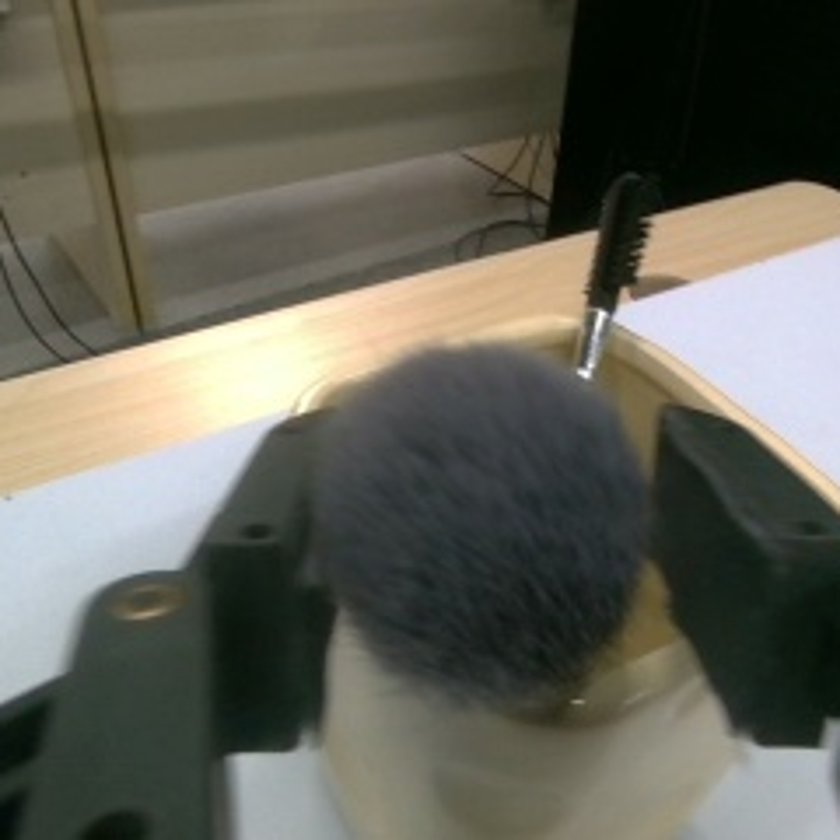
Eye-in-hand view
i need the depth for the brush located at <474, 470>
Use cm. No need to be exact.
6 cm
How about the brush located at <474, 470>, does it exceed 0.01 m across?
yes
